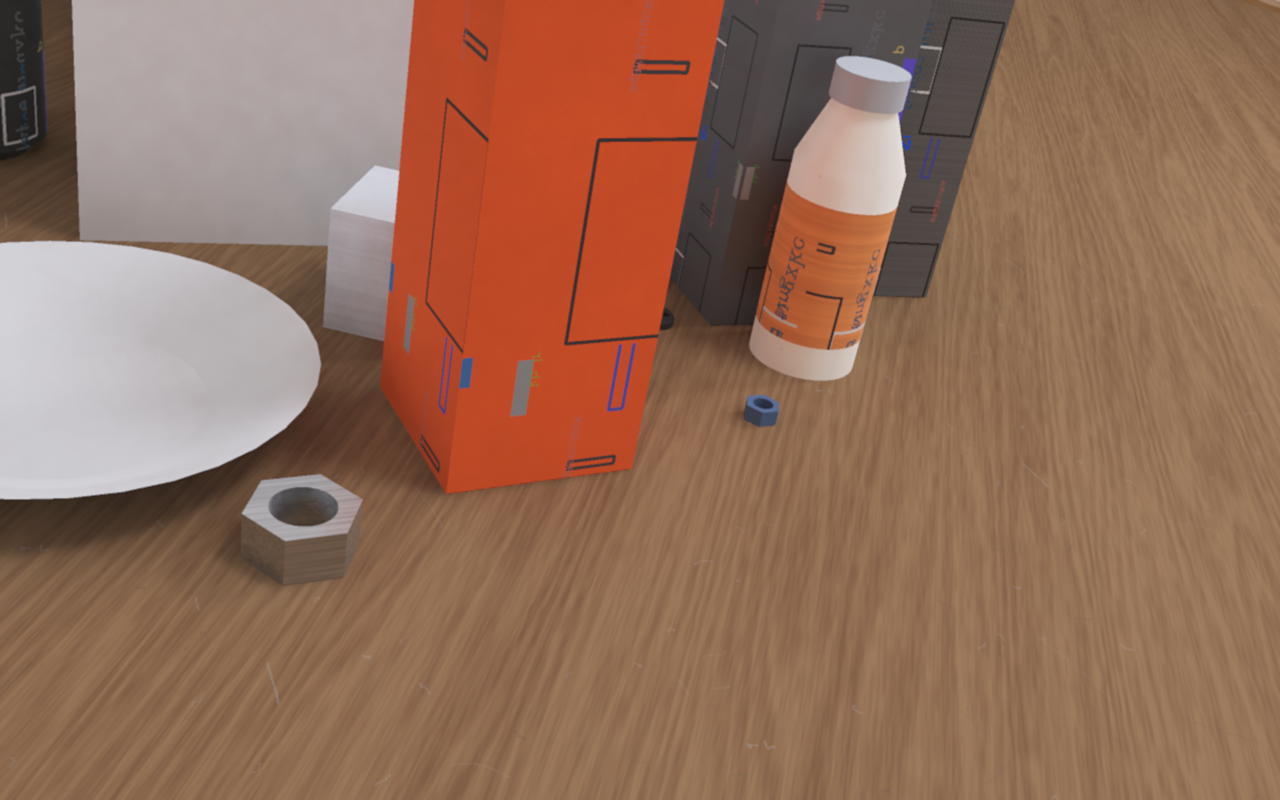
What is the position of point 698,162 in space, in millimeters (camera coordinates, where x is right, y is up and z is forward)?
(26, 106, 622)

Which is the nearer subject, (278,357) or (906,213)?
(278,357)

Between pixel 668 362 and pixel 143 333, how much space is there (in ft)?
0.680

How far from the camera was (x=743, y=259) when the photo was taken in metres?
0.607

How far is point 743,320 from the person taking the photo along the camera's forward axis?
2.050 feet

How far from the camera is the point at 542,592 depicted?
1.432 feet

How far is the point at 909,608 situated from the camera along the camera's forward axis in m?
0.462

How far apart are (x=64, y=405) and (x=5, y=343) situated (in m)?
0.048

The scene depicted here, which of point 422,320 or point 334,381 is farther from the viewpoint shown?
point 334,381

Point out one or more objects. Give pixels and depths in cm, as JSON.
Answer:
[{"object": "bottle", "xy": [834, 225], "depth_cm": 55.7}]

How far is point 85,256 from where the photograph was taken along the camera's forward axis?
1.753ft

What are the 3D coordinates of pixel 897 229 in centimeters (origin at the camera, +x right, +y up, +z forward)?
(12.2, 8.1, 66.2)

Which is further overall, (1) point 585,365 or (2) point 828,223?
(2) point 828,223

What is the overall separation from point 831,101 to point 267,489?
0.271 metres

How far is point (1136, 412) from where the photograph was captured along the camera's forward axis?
24.30 inches

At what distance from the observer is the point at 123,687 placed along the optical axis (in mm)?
372

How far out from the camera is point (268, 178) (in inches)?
23.65

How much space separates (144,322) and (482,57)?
19.5 cm
